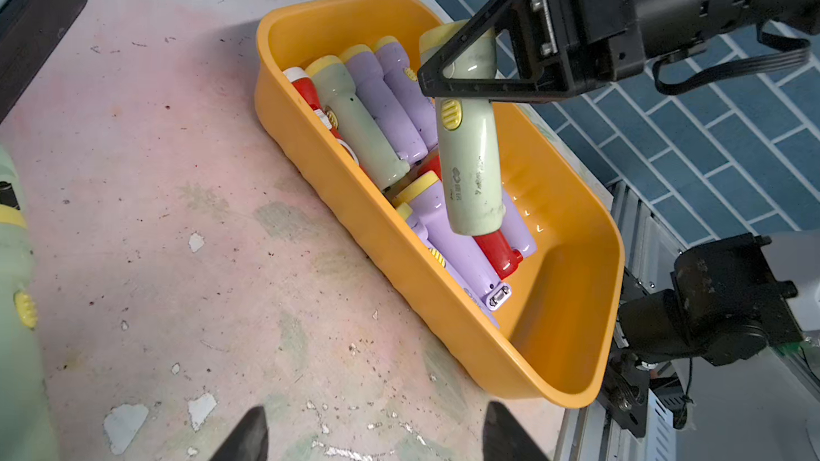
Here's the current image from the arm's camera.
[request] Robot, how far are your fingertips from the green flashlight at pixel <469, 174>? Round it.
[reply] 15 centimetres
